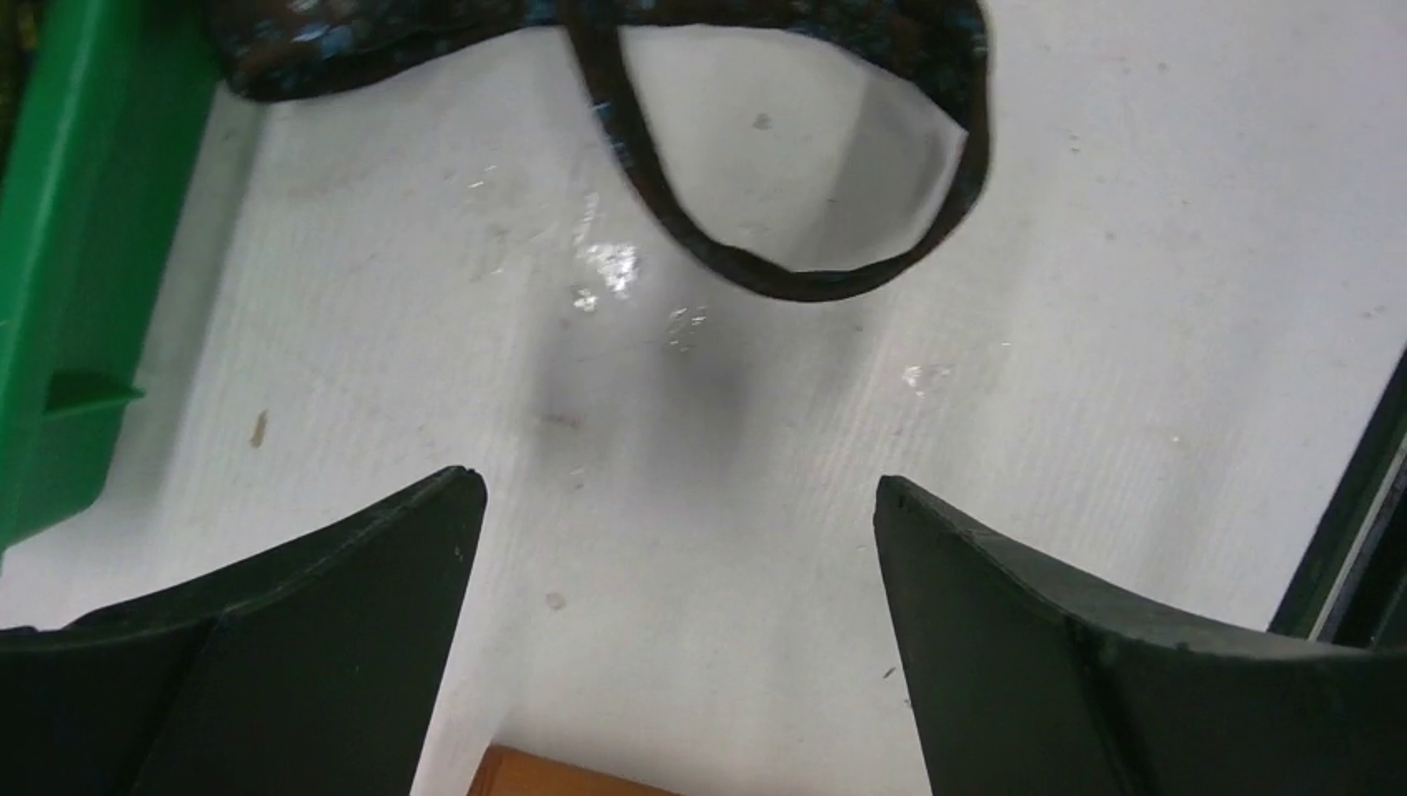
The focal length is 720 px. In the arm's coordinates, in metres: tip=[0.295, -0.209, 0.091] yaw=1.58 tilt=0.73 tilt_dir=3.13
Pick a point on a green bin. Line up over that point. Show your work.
Green bin: pixel (67, 249)
Going straight down, the gripper lands at: (681, 419)
Offset right in the picture ≈ -0.143 m
Offset up in the picture ≈ 0.050 m
Picture right, in the arm's axes = (cos(yaw), sin(yaw)) = (cos(1.58), sin(1.58)) = (-0.009, 1.000)
Picture up, in the arm's axes = (-sin(yaw), cos(yaw)) = (-1.000, -0.009)
Move = offset right × picture right + offset up × picture up = -0.143 × (-0.009, 1.000) + 0.050 × (-1.000, -0.009) = (-0.049, -0.143) m
New position = tip + move = (0.295, -0.209) + (-0.049, -0.143) = (0.246, -0.352) m
Length of the move = √((-0.049)² + (-0.143)²) = 0.151 m
Lined up before the move (within 0.02 m)? 0.151 ≥ 0.02, so no
